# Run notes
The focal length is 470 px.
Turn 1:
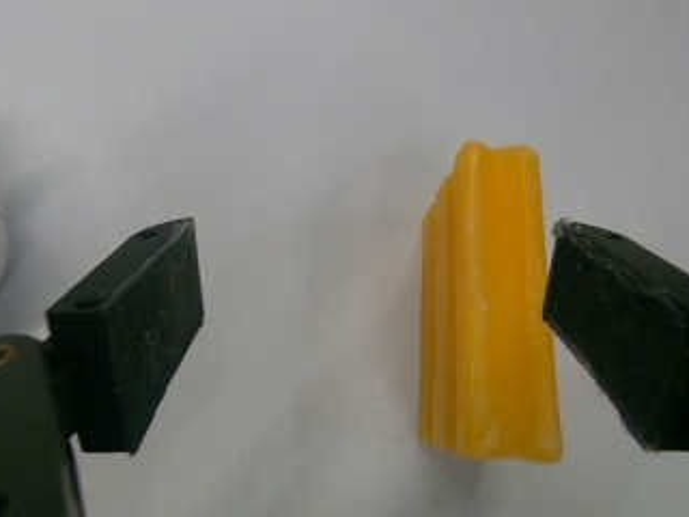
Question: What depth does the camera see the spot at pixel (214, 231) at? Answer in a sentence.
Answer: In this image, the depth of the spot at pixel (214, 231) is roughly 226mm.

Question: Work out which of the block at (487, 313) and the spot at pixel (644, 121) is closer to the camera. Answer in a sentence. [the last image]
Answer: For the block at (487, 313) versus the spot at pixel (644, 121), closer to the camera is the block at (487, 313).

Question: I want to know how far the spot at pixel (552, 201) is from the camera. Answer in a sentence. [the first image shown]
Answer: Looking through the camera, the spot at pixel (552, 201) is about 239mm away.

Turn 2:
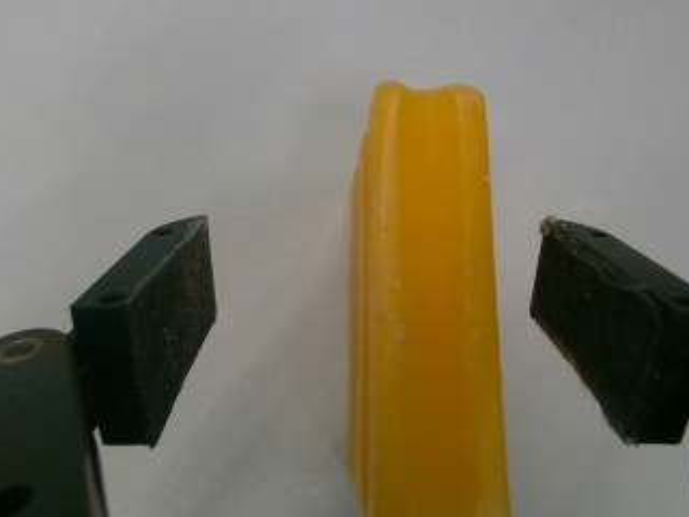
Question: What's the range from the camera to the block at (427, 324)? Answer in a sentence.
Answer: The estimated depth of the block at (427, 324) from the camera is 104mm.

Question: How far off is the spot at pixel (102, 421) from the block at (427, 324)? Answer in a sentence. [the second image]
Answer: The distance of the block at (427, 324) from the spot at pixel (102, 421) is about 65mm.

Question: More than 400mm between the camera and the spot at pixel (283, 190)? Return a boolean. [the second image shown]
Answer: False

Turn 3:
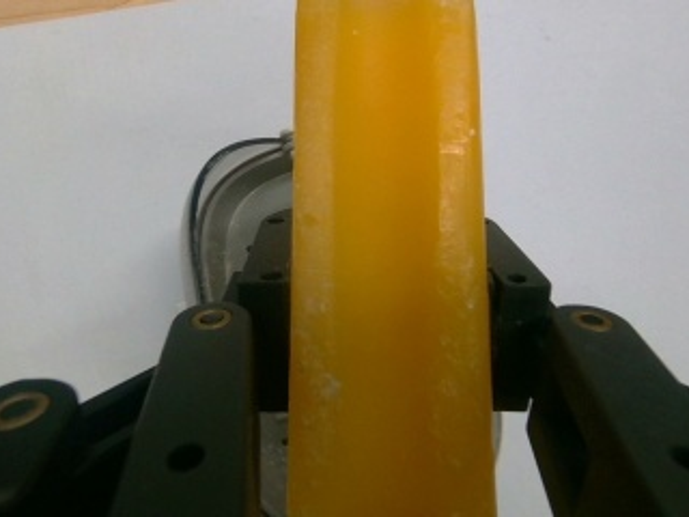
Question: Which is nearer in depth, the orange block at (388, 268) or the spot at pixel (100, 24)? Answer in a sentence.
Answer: Between the orange block at (388, 268) and the spot at pixel (100, 24), the one closer to the camera is the orange block at (388, 268).

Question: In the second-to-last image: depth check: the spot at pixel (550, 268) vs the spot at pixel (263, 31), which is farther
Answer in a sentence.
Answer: Between the spot at pixel (550, 268) and the spot at pixel (263, 31), the one lying at greater depth is the spot at pixel (263, 31).

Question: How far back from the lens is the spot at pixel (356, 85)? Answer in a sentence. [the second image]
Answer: The camera is separated from the spot at pixel (356, 85) by 193mm.

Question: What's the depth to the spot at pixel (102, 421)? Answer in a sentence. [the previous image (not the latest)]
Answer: The camera sees the spot at pixel (102, 421) at a depth of 74mm.

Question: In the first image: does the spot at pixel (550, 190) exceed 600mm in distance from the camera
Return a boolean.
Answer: False

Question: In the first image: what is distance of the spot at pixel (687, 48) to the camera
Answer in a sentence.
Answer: Along the camera's viewing axis, the spot at pixel (687, 48) is 275mm out.

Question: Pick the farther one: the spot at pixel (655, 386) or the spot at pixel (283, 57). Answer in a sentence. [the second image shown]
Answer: Of the spot at pixel (655, 386) and the spot at pixel (283, 57), the more distant from the viewpoint is the spot at pixel (283, 57).

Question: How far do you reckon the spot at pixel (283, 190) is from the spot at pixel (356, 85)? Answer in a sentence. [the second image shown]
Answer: Between the spot at pixel (283, 190) and the spot at pixel (356, 85), the distance is 55mm.

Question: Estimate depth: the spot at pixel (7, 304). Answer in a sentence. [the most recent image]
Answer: The distance from the camera to the spot at pixel (7, 304) comes out to 168mm.

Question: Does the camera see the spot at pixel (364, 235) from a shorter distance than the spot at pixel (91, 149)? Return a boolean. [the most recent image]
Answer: True

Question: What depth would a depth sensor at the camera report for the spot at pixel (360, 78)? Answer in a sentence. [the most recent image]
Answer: The spot at pixel (360, 78) is at a depth of 77mm.

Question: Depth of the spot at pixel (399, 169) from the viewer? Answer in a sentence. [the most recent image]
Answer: Seen from the camera, the spot at pixel (399, 169) lies at a depth of 75mm.

